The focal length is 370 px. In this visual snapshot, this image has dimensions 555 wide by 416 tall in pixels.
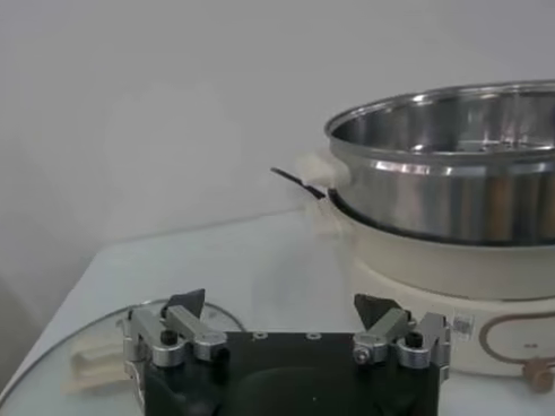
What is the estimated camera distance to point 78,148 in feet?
2.077

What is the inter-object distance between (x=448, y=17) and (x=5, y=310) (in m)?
0.989

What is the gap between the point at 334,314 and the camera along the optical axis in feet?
1.436

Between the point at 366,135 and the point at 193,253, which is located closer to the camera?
the point at 366,135

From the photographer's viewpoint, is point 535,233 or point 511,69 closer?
point 535,233

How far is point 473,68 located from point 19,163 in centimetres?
80.8

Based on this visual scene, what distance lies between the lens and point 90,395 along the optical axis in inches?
14.53

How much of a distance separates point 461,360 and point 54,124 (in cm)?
66.7

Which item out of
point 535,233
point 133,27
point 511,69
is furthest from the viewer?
point 511,69

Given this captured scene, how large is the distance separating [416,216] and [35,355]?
0.465 m

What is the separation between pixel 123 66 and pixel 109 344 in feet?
1.440

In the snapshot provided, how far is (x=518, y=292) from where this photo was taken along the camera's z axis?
0.284 m

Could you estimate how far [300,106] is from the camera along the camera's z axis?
0.650 meters

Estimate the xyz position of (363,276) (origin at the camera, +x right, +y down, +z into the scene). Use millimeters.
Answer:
(82, 66, 362)

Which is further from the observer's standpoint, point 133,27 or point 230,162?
point 230,162

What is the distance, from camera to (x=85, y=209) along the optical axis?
0.673 m

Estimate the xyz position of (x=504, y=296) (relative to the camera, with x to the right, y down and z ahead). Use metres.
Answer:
(0.173, 0.067, 0.288)

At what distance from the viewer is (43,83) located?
23.12 inches

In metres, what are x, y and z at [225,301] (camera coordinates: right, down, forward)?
(-0.070, 0.124, 0.491)

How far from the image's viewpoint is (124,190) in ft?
2.200

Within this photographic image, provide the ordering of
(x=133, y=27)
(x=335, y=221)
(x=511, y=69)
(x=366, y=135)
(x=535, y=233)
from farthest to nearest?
(x=511, y=69) > (x=133, y=27) > (x=366, y=135) > (x=335, y=221) > (x=535, y=233)

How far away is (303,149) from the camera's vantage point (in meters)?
0.681

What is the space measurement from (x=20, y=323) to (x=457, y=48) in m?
0.988
